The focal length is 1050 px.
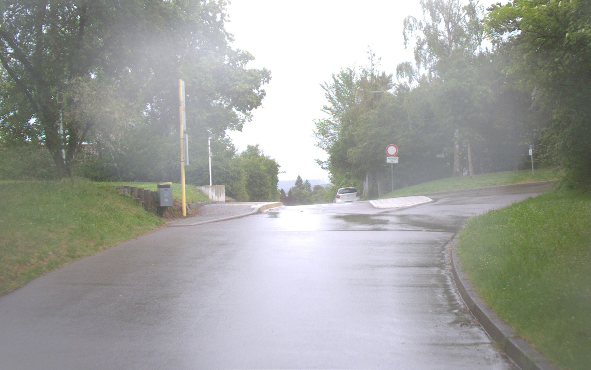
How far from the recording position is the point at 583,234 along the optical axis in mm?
14337

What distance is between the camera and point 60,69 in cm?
2655

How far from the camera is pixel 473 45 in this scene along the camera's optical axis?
5178cm

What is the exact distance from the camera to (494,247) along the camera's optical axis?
46.7ft

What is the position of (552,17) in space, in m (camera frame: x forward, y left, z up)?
(22.91, -5.62, 3.54)

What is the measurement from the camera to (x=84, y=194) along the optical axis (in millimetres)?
21720

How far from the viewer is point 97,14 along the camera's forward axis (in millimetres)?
26955

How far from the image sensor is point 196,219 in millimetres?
23889

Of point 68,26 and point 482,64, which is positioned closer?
point 68,26

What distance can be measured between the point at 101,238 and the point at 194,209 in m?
11.0

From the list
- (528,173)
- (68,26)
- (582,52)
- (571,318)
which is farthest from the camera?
(528,173)

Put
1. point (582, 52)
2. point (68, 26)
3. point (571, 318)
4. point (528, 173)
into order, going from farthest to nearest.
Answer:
point (528, 173), point (68, 26), point (582, 52), point (571, 318)

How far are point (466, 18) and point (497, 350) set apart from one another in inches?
1787

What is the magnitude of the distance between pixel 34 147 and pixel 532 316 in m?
41.4

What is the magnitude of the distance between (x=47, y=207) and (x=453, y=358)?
37.9ft

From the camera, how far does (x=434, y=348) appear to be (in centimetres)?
847

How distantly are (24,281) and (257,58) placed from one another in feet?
115

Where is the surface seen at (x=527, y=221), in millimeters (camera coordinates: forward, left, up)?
(17588, -3902, -660)

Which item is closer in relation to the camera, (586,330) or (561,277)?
(586,330)

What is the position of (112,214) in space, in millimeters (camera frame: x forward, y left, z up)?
(20004, 3427, -631)

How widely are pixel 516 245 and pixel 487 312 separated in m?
4.16

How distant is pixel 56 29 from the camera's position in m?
29.2
